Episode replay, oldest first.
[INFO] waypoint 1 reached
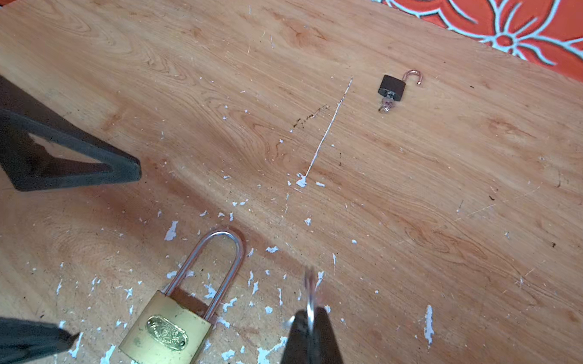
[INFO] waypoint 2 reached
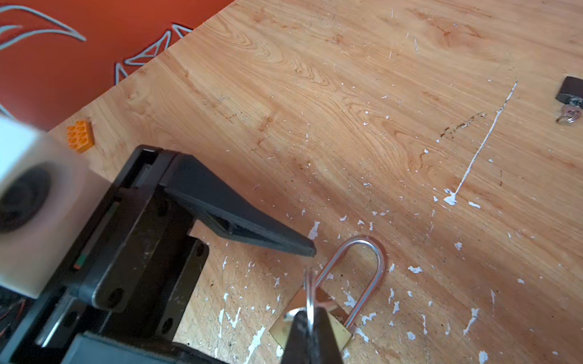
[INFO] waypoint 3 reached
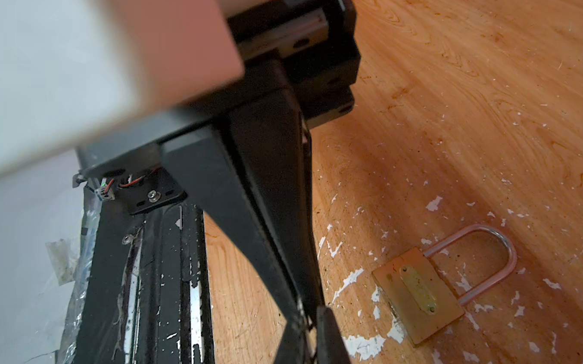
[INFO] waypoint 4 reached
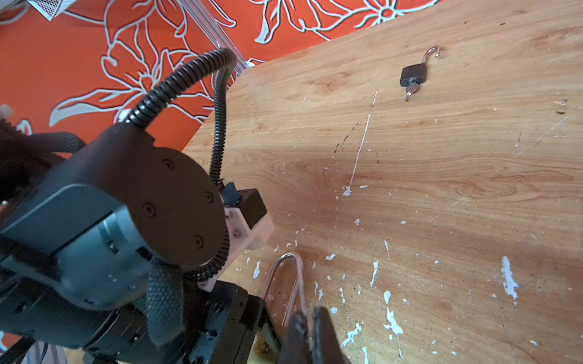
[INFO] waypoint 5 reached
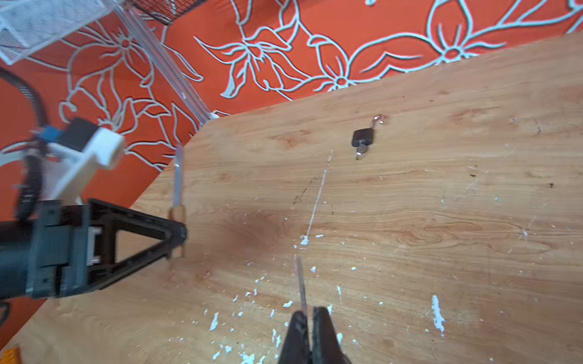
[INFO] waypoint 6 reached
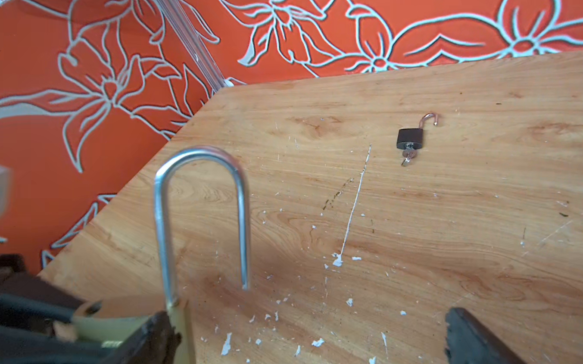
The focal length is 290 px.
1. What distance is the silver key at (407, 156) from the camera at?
~36.5 cm
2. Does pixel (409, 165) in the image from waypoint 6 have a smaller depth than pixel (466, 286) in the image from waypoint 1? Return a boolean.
false
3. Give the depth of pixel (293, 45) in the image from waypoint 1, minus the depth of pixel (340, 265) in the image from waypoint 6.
11.3 cm
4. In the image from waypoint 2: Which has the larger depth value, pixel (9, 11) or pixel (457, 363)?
pixel (9, 11)
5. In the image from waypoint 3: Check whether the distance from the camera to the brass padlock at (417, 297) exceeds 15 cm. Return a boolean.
true
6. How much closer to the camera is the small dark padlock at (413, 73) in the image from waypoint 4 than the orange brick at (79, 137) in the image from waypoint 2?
11.4 cm
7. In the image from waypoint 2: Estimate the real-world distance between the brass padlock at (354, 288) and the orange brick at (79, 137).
~48.0 cm
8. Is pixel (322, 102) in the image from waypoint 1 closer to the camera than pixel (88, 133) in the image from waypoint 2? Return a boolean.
true
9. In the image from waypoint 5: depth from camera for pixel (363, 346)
~26.4 cm
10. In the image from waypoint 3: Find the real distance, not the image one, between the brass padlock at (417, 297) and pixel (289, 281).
~16.1 cm
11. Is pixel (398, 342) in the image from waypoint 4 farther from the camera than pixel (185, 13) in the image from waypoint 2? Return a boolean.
false
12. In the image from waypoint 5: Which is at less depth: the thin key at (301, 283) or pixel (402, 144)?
the thin key at (301, 283)
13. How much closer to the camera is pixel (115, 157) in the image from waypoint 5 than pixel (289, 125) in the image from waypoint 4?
21.9 cm
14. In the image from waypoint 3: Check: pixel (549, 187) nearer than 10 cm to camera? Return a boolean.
false
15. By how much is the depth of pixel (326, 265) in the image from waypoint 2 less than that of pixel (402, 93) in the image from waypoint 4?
9.9 cm
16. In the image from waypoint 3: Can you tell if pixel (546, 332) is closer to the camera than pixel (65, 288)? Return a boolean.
true
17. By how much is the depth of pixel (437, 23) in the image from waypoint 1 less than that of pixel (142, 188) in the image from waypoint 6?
15.6 cm
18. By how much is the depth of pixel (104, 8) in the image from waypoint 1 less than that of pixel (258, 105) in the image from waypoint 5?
35.2 cm
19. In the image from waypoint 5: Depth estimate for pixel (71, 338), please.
~50.2 cm
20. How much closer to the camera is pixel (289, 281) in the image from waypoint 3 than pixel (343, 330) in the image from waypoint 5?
17.7 cm
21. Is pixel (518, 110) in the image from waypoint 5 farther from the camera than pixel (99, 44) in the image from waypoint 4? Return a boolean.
false
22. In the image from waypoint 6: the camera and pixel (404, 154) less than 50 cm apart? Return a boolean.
true
